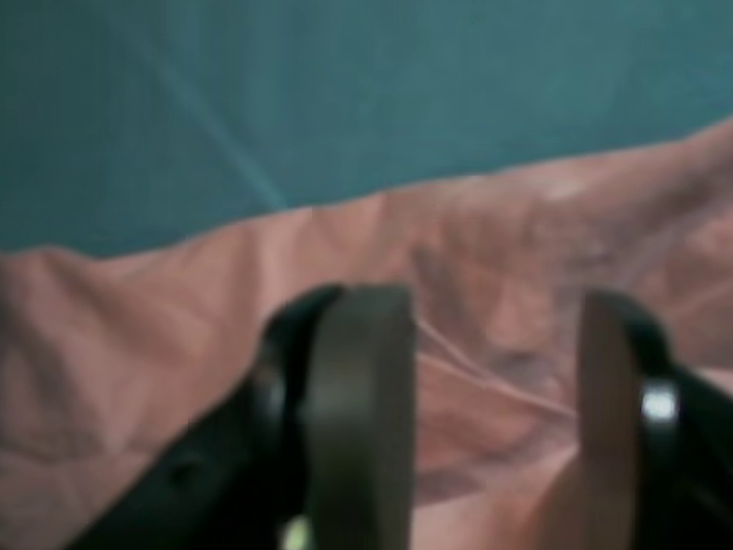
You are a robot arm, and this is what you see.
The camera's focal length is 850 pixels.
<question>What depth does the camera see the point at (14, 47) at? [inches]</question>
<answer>16.3</answer>
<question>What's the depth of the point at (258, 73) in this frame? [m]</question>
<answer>0.298</answer>
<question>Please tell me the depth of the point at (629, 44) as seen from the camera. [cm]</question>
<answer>21.1</answer>
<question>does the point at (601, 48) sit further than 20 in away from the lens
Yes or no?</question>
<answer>No</answer>
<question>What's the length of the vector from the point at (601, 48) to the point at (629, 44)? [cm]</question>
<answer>0.7</answer>
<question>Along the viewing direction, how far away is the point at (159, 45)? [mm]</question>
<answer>340</answer>
